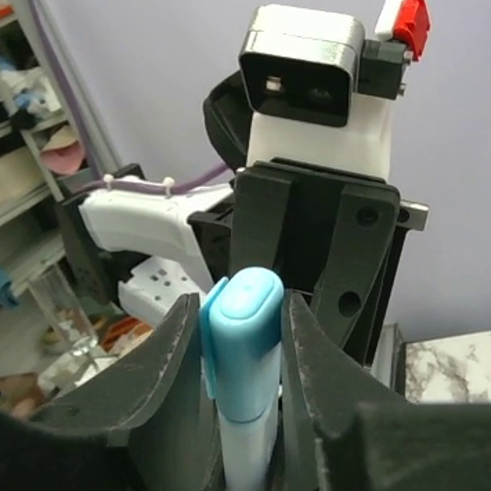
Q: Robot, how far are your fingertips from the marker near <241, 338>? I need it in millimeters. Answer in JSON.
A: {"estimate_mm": 25}
